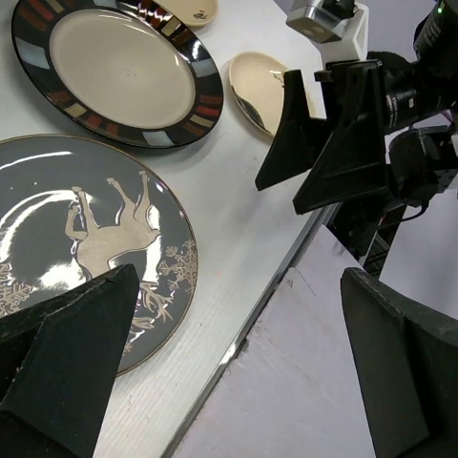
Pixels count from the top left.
In the left-right direction, the black plate at x=35, y=18 is displaced from the claw by 208 millimeters to the left.
Along where the gripper points, the separation between its tips and the black plate at x=35, y=18 is 311 millimeters.
